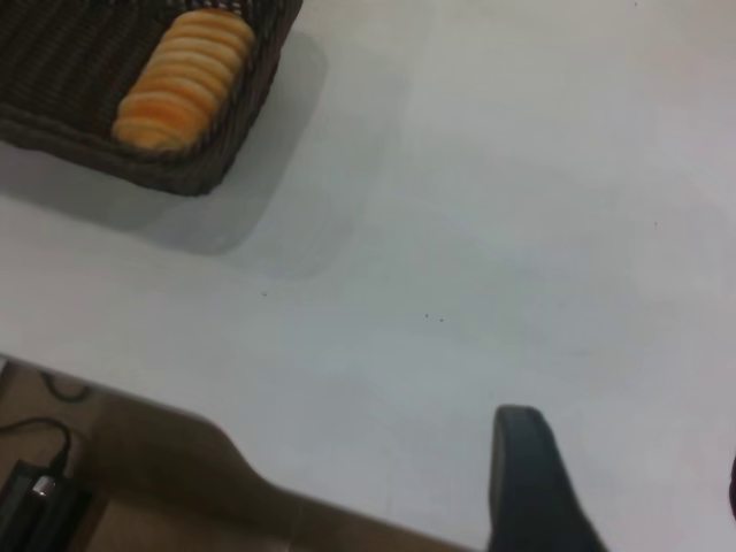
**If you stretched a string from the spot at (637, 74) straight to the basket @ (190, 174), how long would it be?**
About 34.7 centimeters apart.

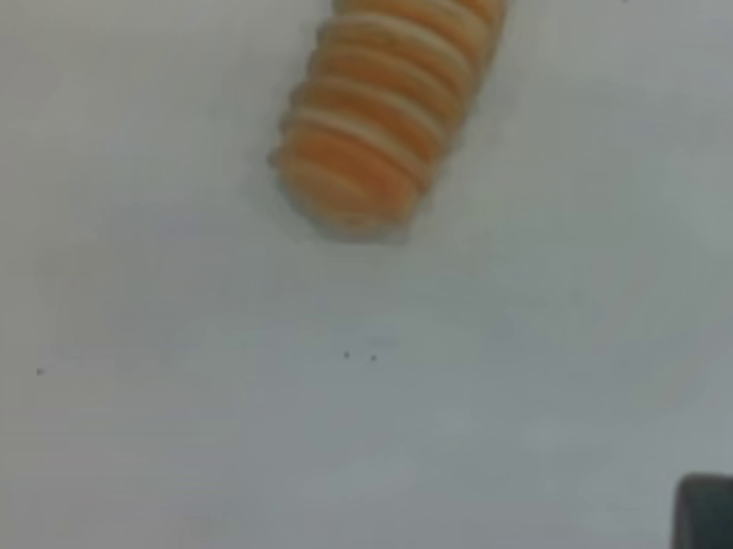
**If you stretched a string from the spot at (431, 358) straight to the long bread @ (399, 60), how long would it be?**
About 11.0 centimeters apart.

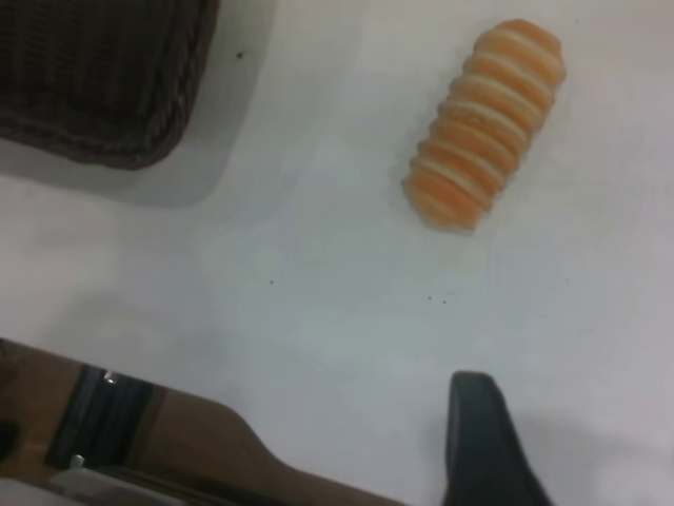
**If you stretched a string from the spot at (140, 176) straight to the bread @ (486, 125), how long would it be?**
About 24.3 centimeters apart.

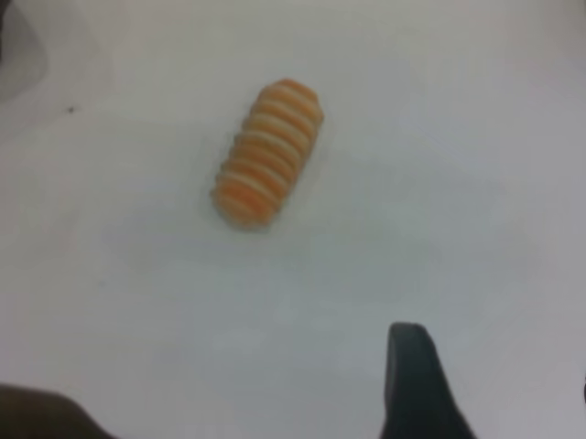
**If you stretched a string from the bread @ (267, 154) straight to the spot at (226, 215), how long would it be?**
About 6.5 centimeters apart.

